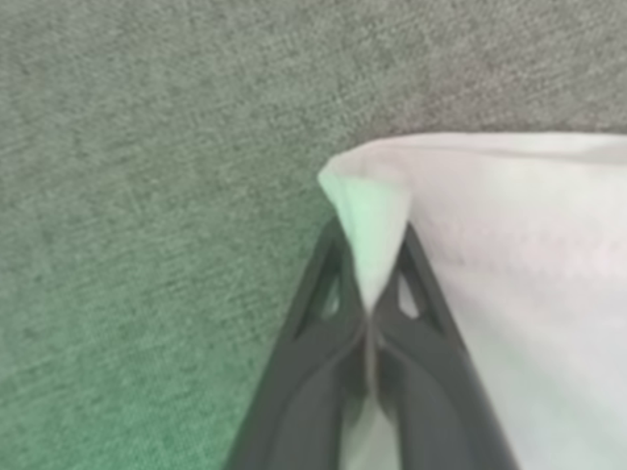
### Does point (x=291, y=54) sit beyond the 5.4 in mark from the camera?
no

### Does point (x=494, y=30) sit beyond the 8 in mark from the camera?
no

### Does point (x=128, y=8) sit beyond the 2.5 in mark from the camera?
yes

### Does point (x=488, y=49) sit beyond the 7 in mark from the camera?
no

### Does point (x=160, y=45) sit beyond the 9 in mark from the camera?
no

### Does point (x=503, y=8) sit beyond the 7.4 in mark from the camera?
no

